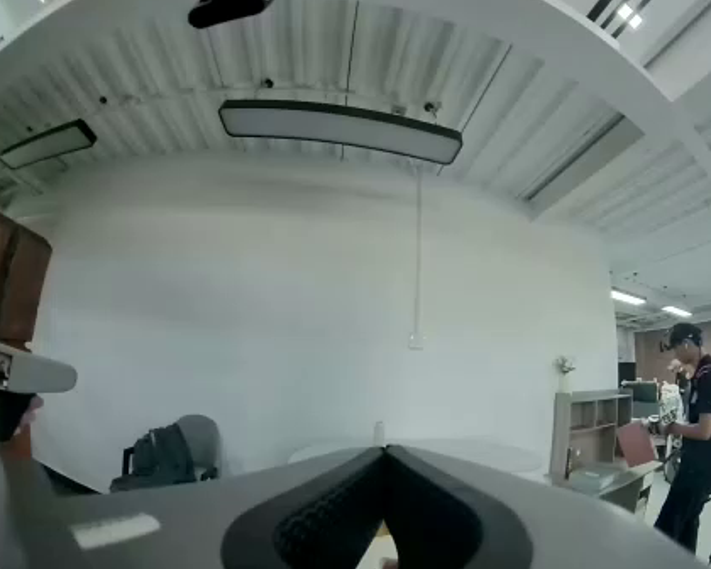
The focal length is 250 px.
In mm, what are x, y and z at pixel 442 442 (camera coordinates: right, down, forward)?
(468, 853, 1168)

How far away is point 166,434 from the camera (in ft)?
3.393

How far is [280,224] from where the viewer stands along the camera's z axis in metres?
1.606

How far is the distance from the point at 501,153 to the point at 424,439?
1938 millimetres

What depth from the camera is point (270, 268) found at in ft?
4.935

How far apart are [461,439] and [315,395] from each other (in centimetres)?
89.0

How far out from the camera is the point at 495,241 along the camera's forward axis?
1752mm

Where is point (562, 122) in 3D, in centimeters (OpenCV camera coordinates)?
(122.1, -104.6, 118.1)

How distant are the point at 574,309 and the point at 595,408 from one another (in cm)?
81.4

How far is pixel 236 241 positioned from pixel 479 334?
5.392 feet

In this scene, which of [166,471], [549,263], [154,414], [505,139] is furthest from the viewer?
[549,263]

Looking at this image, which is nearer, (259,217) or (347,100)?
(347,100)

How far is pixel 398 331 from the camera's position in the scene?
1454 mm

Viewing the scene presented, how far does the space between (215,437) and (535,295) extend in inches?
89.86

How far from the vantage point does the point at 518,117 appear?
4.132ft

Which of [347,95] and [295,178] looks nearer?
[347,95]

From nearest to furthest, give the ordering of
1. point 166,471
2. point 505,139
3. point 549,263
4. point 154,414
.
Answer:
point 166,471 < point 154,414 < point 505,139 < point 549,263

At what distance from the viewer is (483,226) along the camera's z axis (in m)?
1.783

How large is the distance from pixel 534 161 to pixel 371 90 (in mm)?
1210

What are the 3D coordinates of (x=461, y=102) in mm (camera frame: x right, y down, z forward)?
(578, -1071, 1279)

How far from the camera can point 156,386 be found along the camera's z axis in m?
1.209

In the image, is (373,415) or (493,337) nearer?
(373,415)

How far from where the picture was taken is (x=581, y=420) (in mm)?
1283
